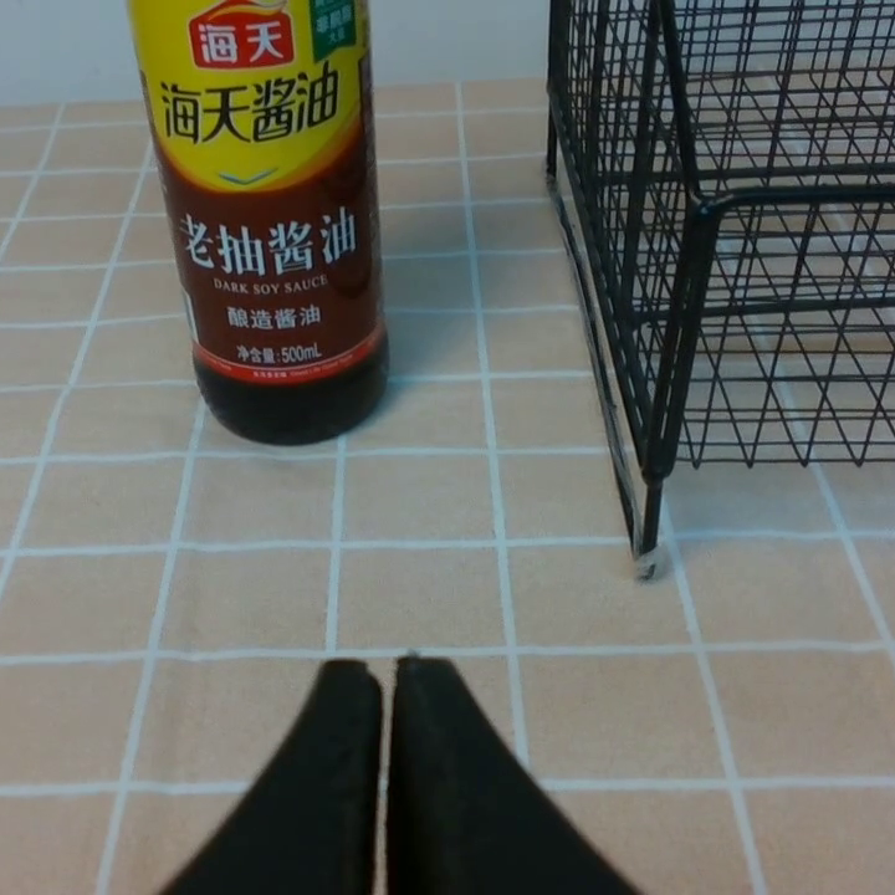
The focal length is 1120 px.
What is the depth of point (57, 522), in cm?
34.5
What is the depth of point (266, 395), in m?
0.35
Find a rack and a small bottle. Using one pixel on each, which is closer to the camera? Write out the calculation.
Rack: at (852, 128), depth ≈ 49.3 cm
Small bottle: at (255, 64), depth ≈ 28.1 cm
Depths: 28.1 < 49.3
Closer: small bottle
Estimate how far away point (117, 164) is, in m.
0.52
